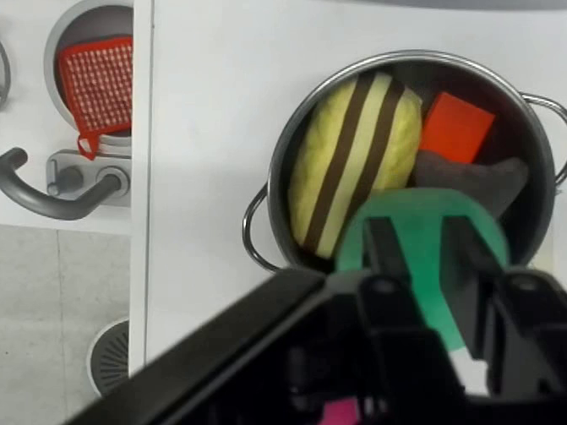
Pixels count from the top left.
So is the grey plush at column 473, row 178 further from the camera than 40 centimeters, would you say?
no

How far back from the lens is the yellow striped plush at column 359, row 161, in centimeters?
26.7 centimeters

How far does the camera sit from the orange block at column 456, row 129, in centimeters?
28.6 centimeters

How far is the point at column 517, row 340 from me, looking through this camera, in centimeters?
11.6 centimeters

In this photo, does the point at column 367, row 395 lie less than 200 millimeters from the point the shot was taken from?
yes

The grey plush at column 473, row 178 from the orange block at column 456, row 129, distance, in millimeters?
31 millimeters

